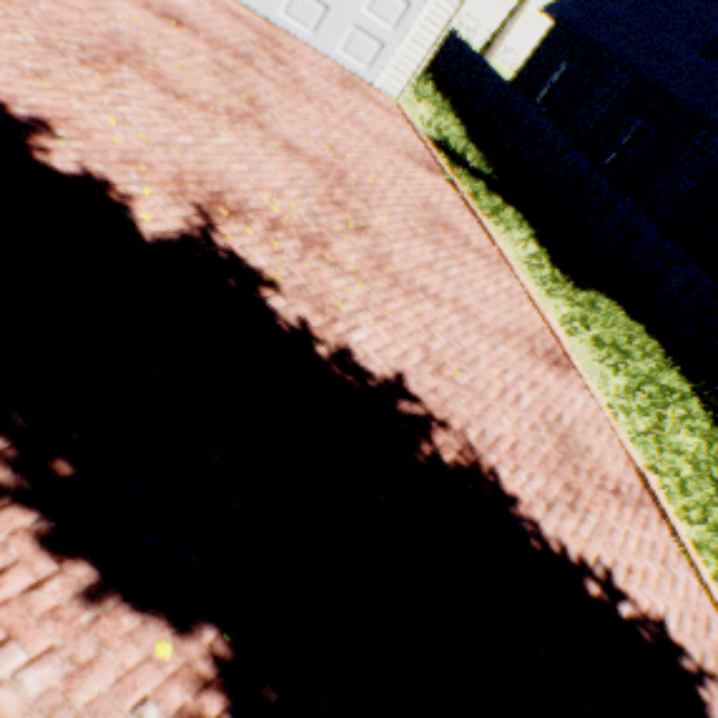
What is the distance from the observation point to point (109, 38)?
10.2 m

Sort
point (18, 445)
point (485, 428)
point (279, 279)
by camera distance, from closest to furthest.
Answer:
1. point (18, 445)
2. point (279, 279)
3. point (485, 428)

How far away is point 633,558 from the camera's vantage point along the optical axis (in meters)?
8.62

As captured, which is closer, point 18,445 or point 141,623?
point 141,623

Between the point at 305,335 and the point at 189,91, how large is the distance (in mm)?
4649

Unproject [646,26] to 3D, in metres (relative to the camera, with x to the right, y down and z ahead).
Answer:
(8.35, -9.77, 24.63)

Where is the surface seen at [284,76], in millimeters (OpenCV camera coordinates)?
(-1348, -4927, 14143)

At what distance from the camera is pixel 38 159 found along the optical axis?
6957 mm

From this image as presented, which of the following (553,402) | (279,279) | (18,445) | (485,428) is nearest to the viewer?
(18,445)

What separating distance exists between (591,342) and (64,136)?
342 inches

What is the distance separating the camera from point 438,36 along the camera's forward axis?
17.5 m

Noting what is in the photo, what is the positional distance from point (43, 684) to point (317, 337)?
4.47 meters

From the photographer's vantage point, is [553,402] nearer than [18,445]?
No

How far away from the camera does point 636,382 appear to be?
12.6 m

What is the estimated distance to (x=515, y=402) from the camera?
9542 mm

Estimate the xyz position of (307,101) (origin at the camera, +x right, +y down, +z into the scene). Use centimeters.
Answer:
(-93, -436, 1377)

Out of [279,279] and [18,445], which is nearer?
[18,445]

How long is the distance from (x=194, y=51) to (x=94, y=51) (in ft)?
9.00

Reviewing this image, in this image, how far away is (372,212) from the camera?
11.4 m

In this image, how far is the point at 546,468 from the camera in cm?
883

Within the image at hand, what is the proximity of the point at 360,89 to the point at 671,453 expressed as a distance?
10036 mm

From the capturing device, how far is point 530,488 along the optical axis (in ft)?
27.3

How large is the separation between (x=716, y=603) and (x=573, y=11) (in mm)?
23926
